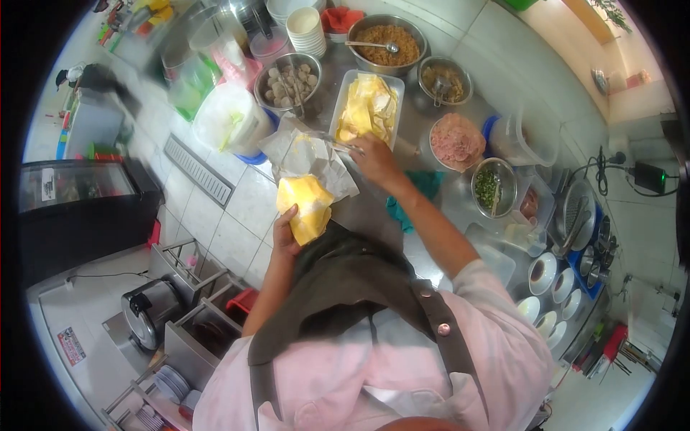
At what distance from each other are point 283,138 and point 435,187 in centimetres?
45.3

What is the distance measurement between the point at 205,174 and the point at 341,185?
162.9cm

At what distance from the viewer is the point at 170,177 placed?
155.8cm

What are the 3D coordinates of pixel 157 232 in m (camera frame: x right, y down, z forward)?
(-2.090, 0.157, 1.585)

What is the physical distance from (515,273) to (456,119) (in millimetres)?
563

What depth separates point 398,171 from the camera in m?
0.44

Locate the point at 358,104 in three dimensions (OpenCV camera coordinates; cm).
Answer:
(0.4, -28.4, 50.4)

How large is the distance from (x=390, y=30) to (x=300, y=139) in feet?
1.44

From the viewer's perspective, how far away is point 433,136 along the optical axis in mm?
525

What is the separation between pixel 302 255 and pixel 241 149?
0.33m

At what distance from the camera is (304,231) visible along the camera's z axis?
0.47 meters

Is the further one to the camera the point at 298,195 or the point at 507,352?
the point at 298,195

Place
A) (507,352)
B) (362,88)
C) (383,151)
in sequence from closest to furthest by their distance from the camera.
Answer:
(507,352) → (383,151) → (362,88)

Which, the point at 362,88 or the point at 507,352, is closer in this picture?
the point at 507,352

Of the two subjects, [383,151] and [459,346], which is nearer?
[459,346]

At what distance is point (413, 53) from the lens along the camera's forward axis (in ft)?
1.58

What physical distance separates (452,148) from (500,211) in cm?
28.2

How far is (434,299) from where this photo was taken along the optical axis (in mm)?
234

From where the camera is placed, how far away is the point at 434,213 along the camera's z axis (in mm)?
404

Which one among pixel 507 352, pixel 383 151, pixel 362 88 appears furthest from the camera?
pixel 362 88

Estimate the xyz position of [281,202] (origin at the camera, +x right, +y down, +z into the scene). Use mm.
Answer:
(-167, -35, 469)

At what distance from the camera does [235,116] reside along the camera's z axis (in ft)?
1.59

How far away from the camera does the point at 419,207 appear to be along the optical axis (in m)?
0.41
